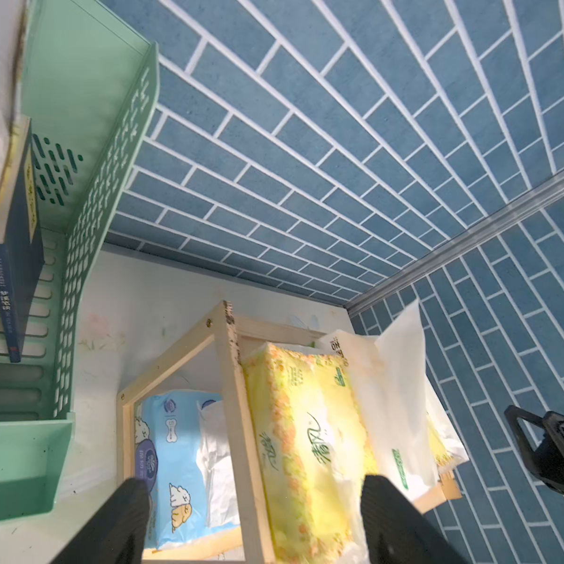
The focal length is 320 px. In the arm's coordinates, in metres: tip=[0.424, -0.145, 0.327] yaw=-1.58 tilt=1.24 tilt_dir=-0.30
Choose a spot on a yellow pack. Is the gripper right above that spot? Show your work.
Yellow pack: pixel (301, 439)
Where the gripper would land: (31, 540)
Error right in the picture: about 0.089 m
Error up in the picture: about 0.041 m
Picture right, in the arm's axes = (cos(yaw), sin(yaw)) = (cos(-1.58), sin(-1.58)) = (-0.009, -1.000)
Picture up, in the arm's axes = (-sin(yaw), cos(yaw)) = (1.000, -0.009)
Move = error right * picture right + error up * picture up = 0.089 * (-0.009, -1.000) + 0.041 * (1.000, -0.009) = (0.040, -0.089) m
Target = tip + move = (0.424, -0.145) + (0.040, -0.089) = (0.464, -0.234) m
Distance to move = sqrt(0.040^2 + (-0.089)^2) = 0.098 m
Lined up (within 0.02 m)? 0.098 >= 0.02, so no
